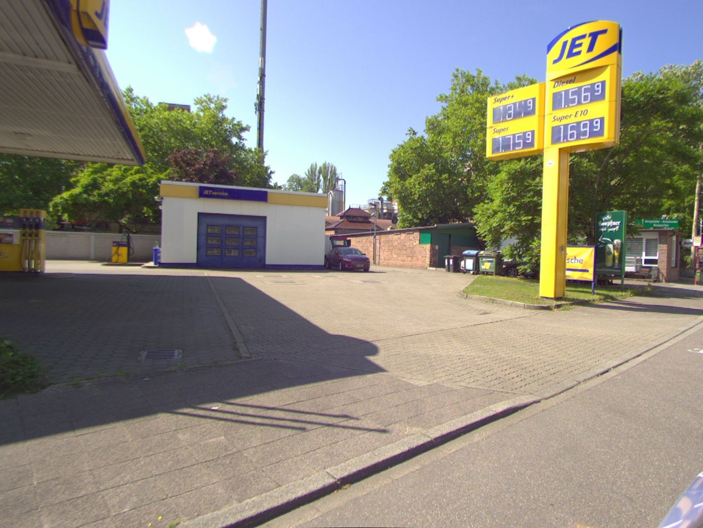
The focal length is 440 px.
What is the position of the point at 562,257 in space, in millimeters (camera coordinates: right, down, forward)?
(7804, -241, 15905)

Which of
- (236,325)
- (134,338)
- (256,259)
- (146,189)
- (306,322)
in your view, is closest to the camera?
(134,338)

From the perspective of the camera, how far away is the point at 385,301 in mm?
12807

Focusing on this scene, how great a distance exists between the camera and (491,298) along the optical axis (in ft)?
43.1

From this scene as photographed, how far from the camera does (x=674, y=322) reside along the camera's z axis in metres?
10.6

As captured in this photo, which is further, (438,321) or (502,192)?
(502,192)

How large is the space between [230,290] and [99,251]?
995 inches

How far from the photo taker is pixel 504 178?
2006 cm

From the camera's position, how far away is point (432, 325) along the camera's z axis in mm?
8888

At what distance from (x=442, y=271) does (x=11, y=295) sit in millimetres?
22015

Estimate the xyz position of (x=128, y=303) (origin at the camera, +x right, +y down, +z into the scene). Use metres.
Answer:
(-4.92, 0.84, 9.76)

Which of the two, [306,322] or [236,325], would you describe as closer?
[236,325]

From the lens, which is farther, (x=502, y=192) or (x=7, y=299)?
(x=502, y=192)

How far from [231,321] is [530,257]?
14.9 meters

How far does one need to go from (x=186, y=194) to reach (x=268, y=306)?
51.5 ft

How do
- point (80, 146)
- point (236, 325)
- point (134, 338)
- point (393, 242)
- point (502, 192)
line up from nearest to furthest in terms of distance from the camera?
point (134, 338) → point (236, 325) → point (80, 146) → point (502, 192) → point (393, 242)

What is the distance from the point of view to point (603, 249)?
60.5 feet

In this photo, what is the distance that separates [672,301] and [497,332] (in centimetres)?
1116

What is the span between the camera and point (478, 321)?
9614mm

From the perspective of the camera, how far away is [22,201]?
3667 cm

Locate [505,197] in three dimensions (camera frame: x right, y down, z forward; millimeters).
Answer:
(6956, -2869, 19507)

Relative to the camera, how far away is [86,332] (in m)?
6.82

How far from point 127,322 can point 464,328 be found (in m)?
6.17
